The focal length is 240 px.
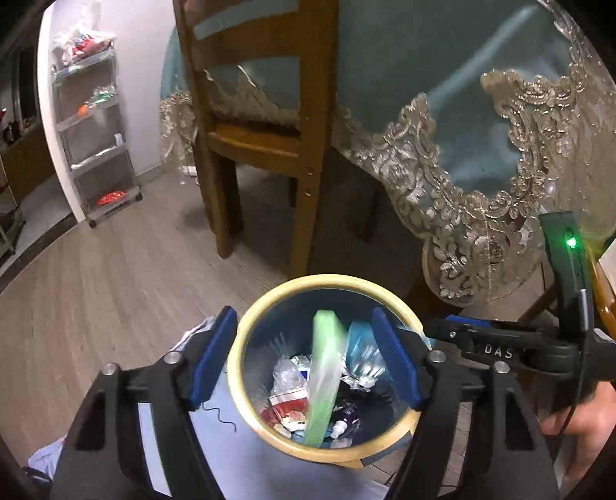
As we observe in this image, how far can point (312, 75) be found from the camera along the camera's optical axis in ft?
0.807

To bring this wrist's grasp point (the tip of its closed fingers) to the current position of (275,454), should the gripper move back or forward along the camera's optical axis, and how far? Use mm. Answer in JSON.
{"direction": "forward", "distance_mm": 60}

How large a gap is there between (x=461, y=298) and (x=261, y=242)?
2.118 feet

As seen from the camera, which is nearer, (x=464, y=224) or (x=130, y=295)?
(x=464, y=224)

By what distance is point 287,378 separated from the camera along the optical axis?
0.403 metres

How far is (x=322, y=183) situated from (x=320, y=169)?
0.091ft

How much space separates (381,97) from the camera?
0.795ft

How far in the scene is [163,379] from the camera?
0.199 ft

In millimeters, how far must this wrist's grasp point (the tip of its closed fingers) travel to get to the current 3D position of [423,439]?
96

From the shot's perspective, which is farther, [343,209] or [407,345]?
[343,209]

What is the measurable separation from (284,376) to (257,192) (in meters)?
0.841

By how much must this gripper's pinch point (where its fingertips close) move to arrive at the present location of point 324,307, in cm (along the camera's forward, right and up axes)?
(25.1, 3.1, -5.6)

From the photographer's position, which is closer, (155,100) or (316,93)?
(316,93)

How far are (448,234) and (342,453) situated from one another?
0.284 m

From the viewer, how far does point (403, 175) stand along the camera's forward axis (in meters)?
0.275

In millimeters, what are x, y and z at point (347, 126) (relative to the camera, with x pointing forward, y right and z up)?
(324, 65, 193)

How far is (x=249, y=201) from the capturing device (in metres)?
0.986

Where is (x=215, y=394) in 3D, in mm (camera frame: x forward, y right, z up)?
(236, -109, -174)

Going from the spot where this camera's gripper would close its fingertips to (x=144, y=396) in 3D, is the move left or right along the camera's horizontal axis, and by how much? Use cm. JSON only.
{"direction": "left", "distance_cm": 5.5}

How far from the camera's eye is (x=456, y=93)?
0.551 feet

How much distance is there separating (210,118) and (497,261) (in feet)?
2.048

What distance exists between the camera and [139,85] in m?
0.781

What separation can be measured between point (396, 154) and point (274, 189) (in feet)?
2.803

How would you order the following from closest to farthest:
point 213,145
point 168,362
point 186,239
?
point 168,362 → point 213,145 → point 186,239

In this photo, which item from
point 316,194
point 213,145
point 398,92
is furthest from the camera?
point 213,145

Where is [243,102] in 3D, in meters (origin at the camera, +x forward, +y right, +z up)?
(0.399, -0.126, 0.302)

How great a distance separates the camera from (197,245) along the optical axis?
0.780 m
